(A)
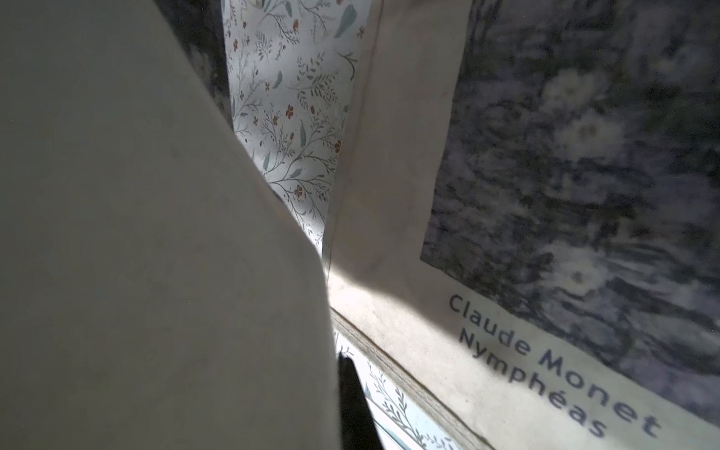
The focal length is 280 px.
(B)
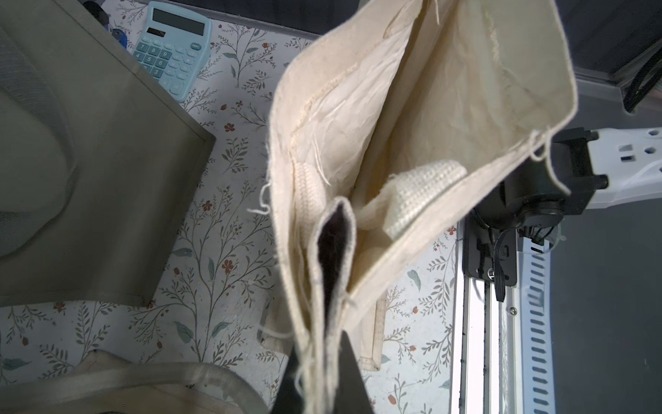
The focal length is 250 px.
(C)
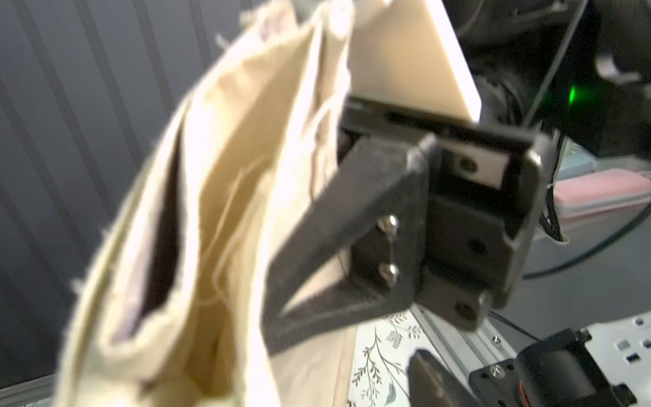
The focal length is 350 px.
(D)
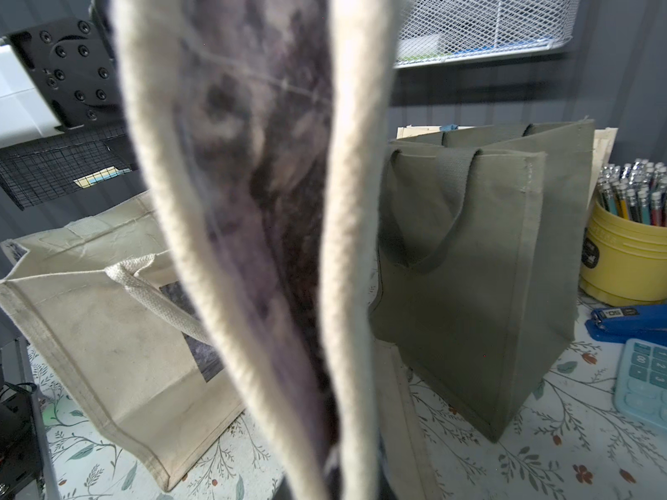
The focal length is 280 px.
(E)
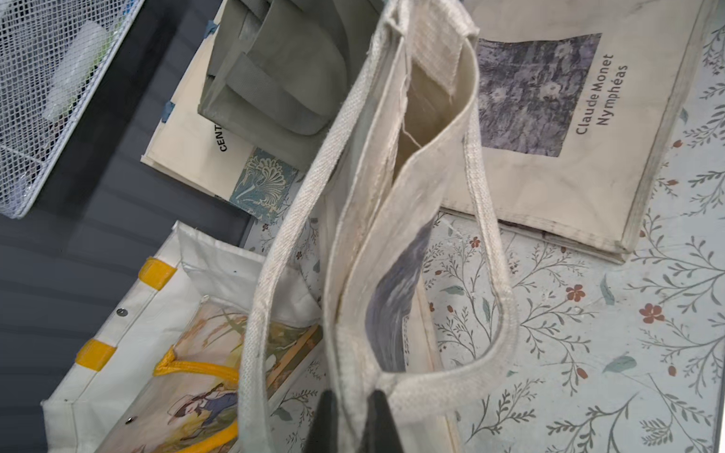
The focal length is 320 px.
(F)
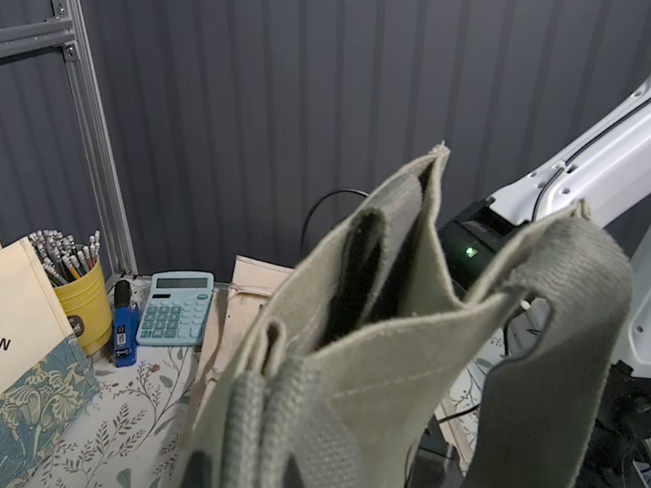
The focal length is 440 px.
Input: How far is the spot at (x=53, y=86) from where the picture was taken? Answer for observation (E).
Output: Estimated at 35.9 cm.
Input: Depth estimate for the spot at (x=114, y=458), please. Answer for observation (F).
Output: The depth is 53.5 cm.
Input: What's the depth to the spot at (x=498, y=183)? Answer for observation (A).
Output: I'd say 17.7 cm.
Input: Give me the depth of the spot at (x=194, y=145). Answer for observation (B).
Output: Estimated at 36.0 cm.
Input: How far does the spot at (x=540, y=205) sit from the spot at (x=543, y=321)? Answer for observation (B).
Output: That's roughly 18.2 cm.
